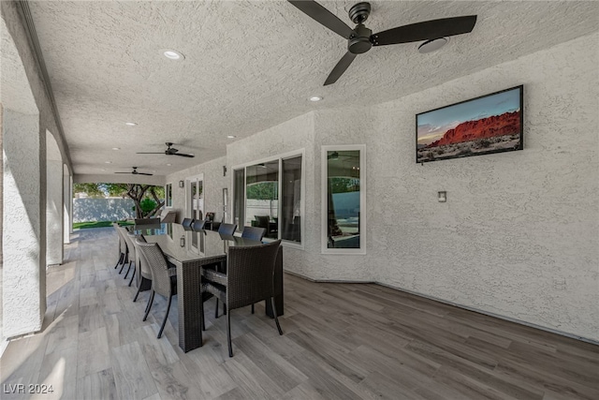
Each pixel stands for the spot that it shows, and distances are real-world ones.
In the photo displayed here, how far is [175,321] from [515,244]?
3604 millimetres

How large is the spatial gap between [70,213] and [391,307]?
10.1 m

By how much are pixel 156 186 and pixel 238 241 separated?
1373cm

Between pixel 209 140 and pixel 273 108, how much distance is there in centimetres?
242

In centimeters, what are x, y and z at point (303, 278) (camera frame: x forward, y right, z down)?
(388, 7, 126)

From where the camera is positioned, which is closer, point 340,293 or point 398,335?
point 398,335

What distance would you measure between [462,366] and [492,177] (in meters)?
1.89

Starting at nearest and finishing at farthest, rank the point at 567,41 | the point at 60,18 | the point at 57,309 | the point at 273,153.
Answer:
the point at 60,18 → the point at 567,41 → the point at 57,309 → the point at 273,153

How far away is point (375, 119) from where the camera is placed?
143 inches

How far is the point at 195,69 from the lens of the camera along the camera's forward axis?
2527 mm

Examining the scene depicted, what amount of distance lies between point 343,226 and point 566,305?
2395 millimetres

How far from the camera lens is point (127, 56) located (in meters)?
2.29

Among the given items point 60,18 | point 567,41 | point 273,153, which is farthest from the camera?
point 273,153

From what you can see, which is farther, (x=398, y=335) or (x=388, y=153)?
(x=388, y=153)

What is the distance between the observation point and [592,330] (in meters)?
2.13

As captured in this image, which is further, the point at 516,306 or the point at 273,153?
the point at 273,153

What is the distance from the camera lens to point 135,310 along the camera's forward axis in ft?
9.20

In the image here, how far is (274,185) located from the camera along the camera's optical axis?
4641 millimetres

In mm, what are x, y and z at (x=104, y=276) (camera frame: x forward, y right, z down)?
(4059, -3258, 1281)

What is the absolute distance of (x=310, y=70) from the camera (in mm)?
2596

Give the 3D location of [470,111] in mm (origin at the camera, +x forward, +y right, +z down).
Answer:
(2713, 1906, -992)

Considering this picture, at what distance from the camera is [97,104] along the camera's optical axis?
3.39m

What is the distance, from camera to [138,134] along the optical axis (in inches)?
195
